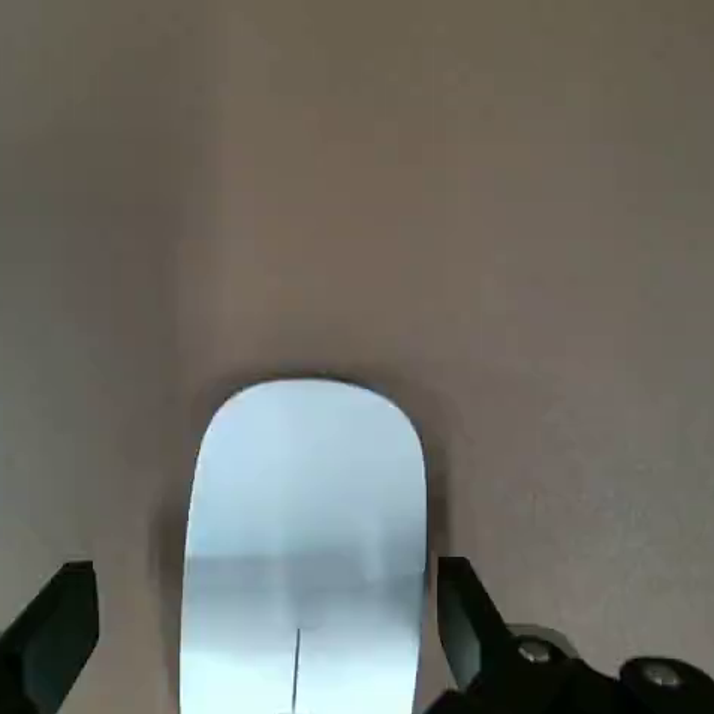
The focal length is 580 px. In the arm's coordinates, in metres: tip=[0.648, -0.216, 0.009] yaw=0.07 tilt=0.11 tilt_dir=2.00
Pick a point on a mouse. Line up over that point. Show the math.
Mouse: pixel (304, 565)
Going straight down, the gripper lands at: (272, 564)
Error right in the image ≈ 0.010 m
Error up in the image ≈ 0.007 m
Image right, in the arm's axes = (cos(yaw), sin(yaw)) = (cos(0.07), sin(0.07)) = (0.998, 0.070)
Image up, in the arm's axes = (-sin(yaw), cos(yaw)) = (-0.070, 0.998)
Move = error right * image right + error up * image up = 0.010 * (0.998, 0.070) + 0.007 * (-0.070, 0.998) = (0.009, 0.008) m
New position = tip + move = (0.648, -0.216) + (0.009, 0.008) = (0.657, -0.208) m
Distance to move = sqrt(0.009^2 + 0.008^2) = 0.012 m
Already lined up (within 0.02 m)? 0.012 < 0.02, so yes
